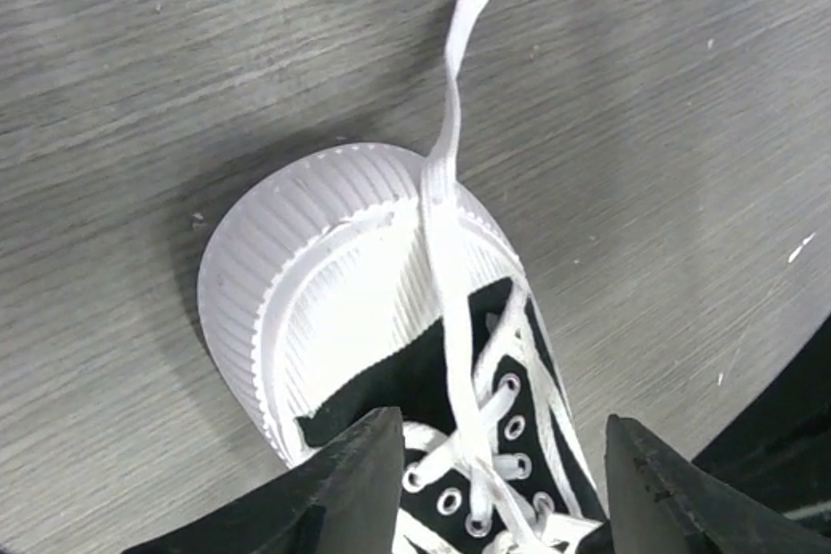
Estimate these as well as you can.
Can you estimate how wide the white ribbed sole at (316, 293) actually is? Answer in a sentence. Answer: The white ribbed sole at (316, 293) is roughly 7.3 cm across.
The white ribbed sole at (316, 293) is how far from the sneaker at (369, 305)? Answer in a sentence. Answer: Measured in 3D, the distance from the sneaker at (369, 305) to the white ribbed sole at (316, 293) is 1.5 cm.
